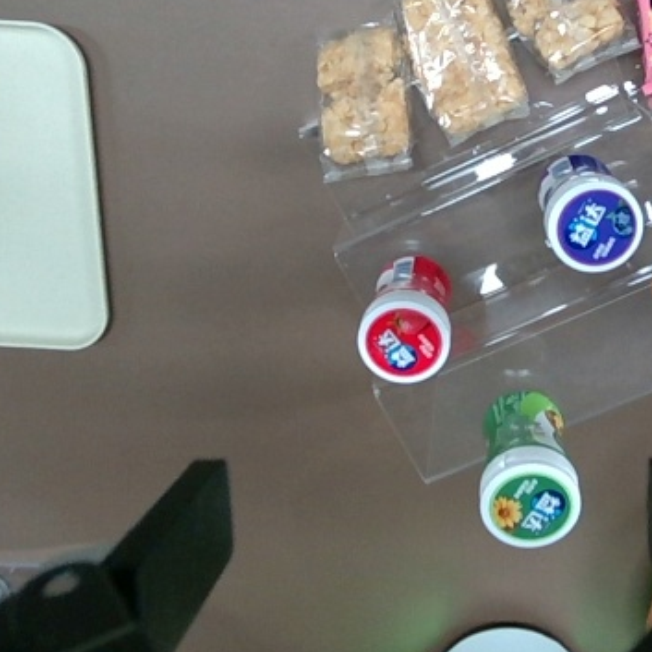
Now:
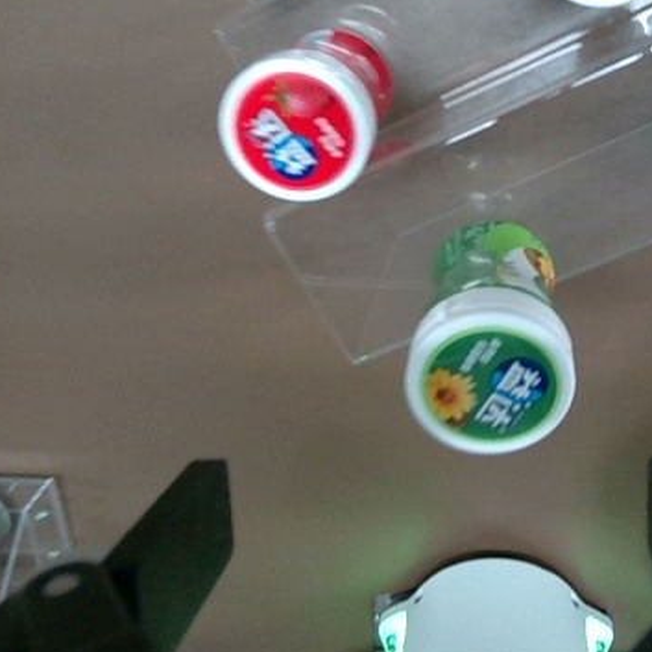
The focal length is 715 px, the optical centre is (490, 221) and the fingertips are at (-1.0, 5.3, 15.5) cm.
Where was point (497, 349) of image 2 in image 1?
[535, 485]
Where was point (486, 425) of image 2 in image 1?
[527, 530]
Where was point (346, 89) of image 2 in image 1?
[436, 316]
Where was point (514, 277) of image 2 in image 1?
[541, 436]
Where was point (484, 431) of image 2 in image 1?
[526, 533]
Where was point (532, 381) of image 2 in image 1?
[555, 503]
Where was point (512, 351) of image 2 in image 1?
[543, 486]
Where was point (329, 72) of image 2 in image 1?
[426, 307]
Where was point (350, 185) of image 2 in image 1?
[435, 373]
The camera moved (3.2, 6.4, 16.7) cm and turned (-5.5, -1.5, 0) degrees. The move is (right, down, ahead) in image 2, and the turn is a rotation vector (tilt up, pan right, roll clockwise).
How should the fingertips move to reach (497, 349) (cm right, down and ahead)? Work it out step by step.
In image 1: (535, 485)
Lens distortion: small
Without the rotation = (535, 485) rotated by (5.5, 1.5, 0) degrees = (552, 410)
Parallax in y = 410 - 349 = 61 px
Pixels from centre = 410 - 221 = 189 px
Depth = (focal length * move down - pixels from centre * move ahead) / parallax = (715 * 6.4 - 189 * 16.7) / 61 = (4576 - 3156.3) / 61 = 1419.7 / 61 = 23.3 cm
Right of the camera = (x - centre x) * depth / focal length = (497 - 490) * 23.3 / 715 = 0.2 cm
Down from the camera = (y - centre y) * depth / focal length = (349 - 221) * 23.3 / 715 = 4.2 cm
Offset = (right, down, depth) - fingertips = (0.2, 4.2, 23.3) - (-1.0, 5.3, 15.5) = (1.2, -1.1, 7.8) cm
Between the fingers? no
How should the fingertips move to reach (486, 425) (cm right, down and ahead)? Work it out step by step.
In image 1: (527, 530)
Lens distortion: small
Without the rotation = (527, 530) rotated by (5.5, 1.5, 0) degrees = (544, 452)
Parallax in x = 544 - 486 = 58 px
Pixels from centre = 544 - 490 = 54 px
Depth = (focal length * move right - pixels from centre * move ahead) / parallax = (715 * 3.2 - 54 * 16.7) / 58 = (2288 - 901.8) / 58 = 1386.2 / 58 = 23.9 cm
Right of the camera = (x - centre x) * depth / focal length = (486 - 490) * 23.9 / 715 = -0.1 cm
Down from the camera = (y - centre y) * depth / focal length = (425 - 221) * 23.9 / 715 = 6.8 cm
Offset = (right, down, depth) - fingertips = (-0.1, 6.8, 23.9) - (-1.0, 5.3, 15.5) = (0.9, 1.5, 8.4) cm
Between the fingers? no
